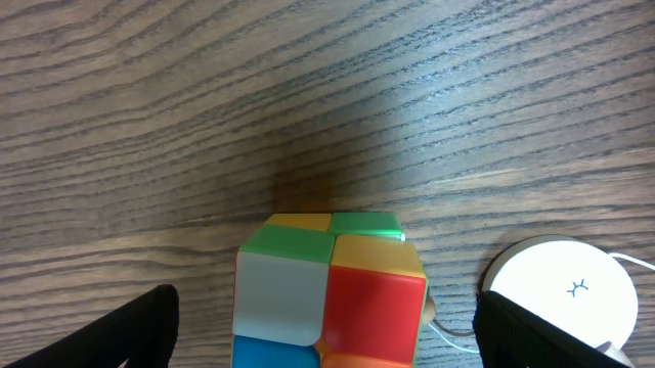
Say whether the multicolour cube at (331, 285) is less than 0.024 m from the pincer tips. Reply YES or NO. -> YES
